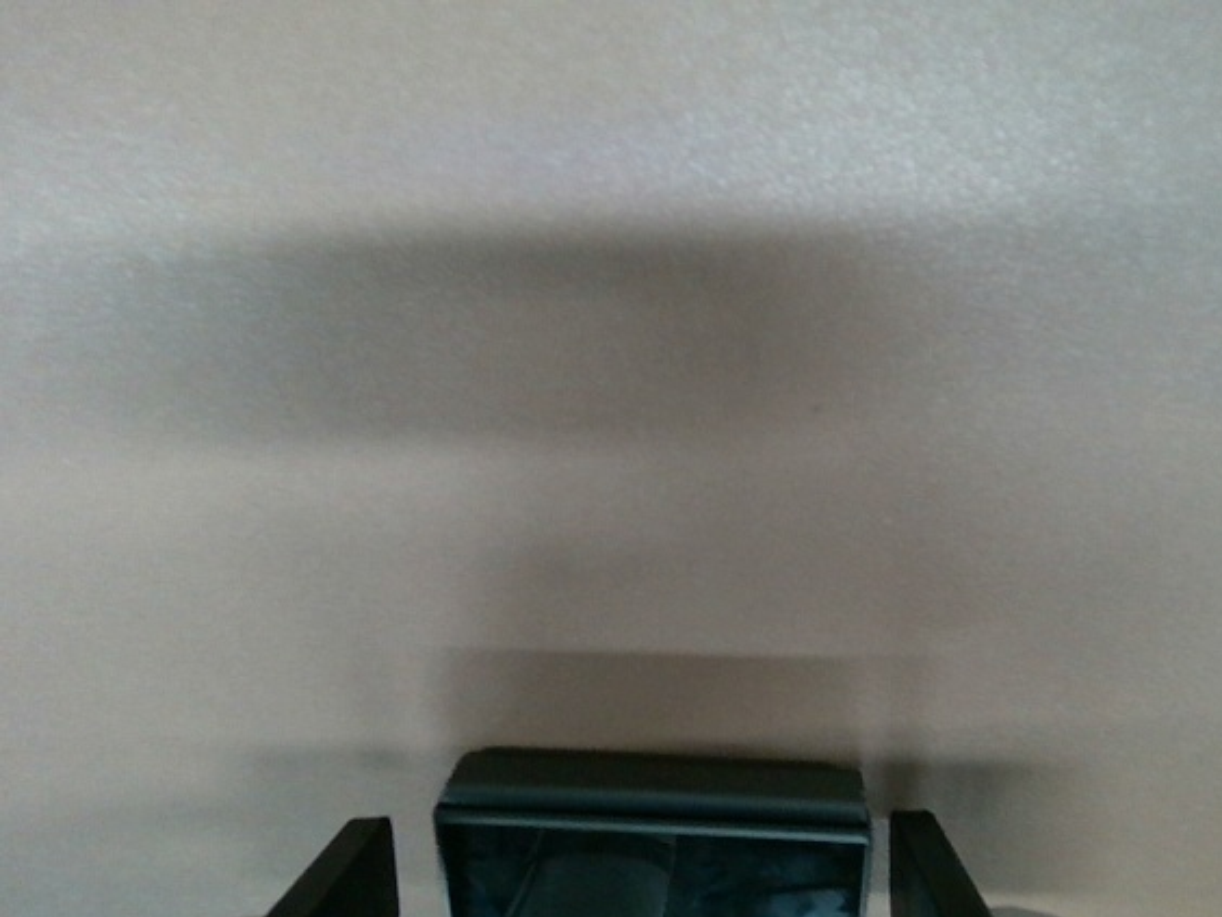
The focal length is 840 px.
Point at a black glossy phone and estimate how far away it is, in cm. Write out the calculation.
Pixel: (651, 911)
Edges: (449, 895), (863, 895)
Size in pixels = 863 − 449 = 414 px
Actual size ≈ 6.9 cm
Distance = focal length × actual size / size in pixels = 840 × 6.9 / 414 = 14.0 cm
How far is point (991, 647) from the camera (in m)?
0.14
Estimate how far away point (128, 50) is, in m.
0.12
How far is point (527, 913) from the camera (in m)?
0.14
